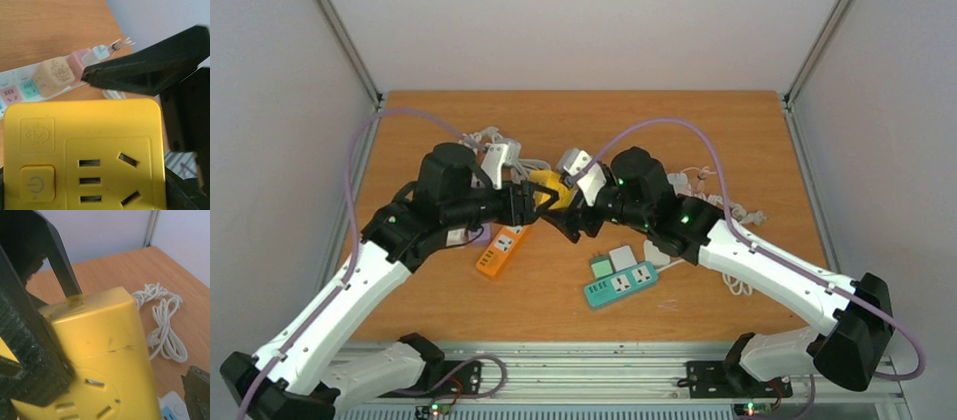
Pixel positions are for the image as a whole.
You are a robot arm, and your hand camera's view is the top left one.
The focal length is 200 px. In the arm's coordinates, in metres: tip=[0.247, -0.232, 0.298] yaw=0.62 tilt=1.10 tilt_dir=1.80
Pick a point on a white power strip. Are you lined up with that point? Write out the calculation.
White power strip: pixel (25, 92)
Going straight down, the gripper lands at: (86, 173)
Gap right in the picture ≈ 0.037 m (measured parallel to the ground, though from here the point appears left of the landing spot)
Gap up in the picture ≈ 0.189 m
Picture right, in the arm's axes = (cos(yaw), sin(yaw)) = (cos(0.62), sin(0.62)) = (0.814, 0.581)
Picture up, in the arm's axes = (-sin(yaw), cos(yaw)) = (-0.581, 0.814)
Move = gap right × picture right + gap up × picture up = 0.037 × (0.814, 0.581) + 0.189 × (-0.581, 0.814) = (-0.080, 0.175) m
Goal = tip + move = (0.247, -0.232) + (-0.080, 0.175) = (0.167, -0.057) m
Length of the move = √((-0.080)² + 0.175²) = 0.192 m
Lined up (within 0.02 m)? 0.192 ≥ 0.02, so no
